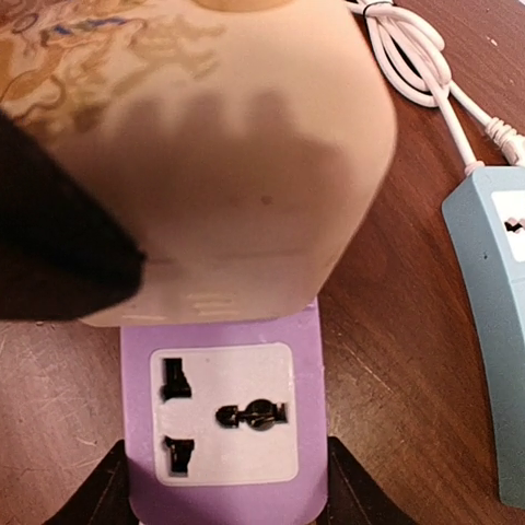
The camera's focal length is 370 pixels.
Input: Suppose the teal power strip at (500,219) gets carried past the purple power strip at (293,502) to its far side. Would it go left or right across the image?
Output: left
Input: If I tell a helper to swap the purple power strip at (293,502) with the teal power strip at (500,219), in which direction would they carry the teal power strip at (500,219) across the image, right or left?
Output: left
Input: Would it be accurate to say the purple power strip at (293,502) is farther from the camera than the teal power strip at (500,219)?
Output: no
